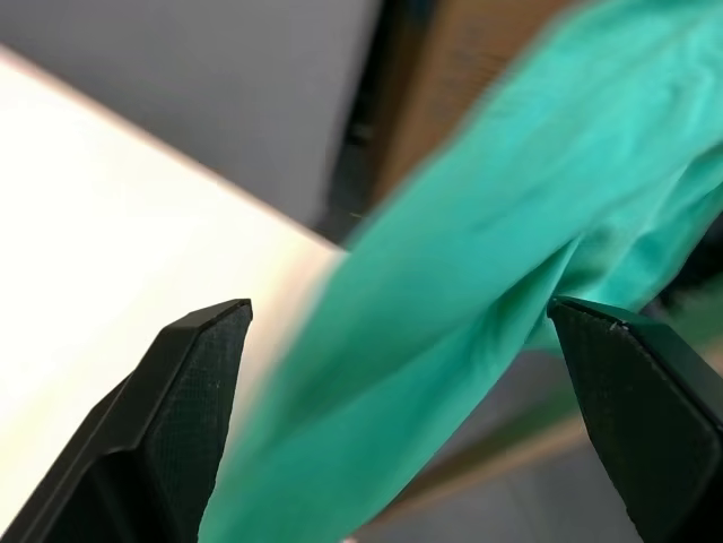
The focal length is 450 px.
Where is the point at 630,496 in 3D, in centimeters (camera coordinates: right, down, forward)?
(4.6, 3.9, 7.5)

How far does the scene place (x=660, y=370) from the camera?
0.225ft

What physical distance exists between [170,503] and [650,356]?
0.078 meters

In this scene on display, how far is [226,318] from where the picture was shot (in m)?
0.091

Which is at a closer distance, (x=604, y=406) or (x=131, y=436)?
(x=131, y=436)

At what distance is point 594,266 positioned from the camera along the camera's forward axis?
0.120 m

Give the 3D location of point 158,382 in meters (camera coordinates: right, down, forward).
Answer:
(-0.030, 0.017, 0.067)

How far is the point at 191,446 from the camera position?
7.1cm

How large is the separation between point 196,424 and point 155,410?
1.2 cm

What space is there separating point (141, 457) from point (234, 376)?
0.037 metres

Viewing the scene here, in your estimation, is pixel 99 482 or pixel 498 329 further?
pixel 498 329

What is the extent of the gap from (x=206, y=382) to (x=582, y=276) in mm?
97

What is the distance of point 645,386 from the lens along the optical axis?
0.235 ft

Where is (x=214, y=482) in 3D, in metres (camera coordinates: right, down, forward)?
(-0.027, 0.039, 0.082)

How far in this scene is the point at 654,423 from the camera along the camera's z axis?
2.74 inches

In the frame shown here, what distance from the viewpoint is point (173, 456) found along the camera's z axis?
0.066 metres

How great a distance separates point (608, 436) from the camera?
0.082 meters

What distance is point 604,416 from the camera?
83 mm

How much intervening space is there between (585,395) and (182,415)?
0.251ft

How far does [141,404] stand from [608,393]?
0.080 m
